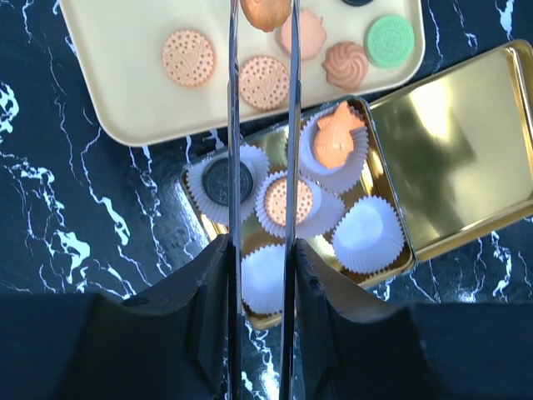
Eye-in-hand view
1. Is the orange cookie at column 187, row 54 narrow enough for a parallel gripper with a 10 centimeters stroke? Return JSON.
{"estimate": true}
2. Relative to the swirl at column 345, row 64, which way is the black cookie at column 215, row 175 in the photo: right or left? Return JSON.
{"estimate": "left"}
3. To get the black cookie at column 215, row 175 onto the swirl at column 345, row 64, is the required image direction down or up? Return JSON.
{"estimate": "up"}
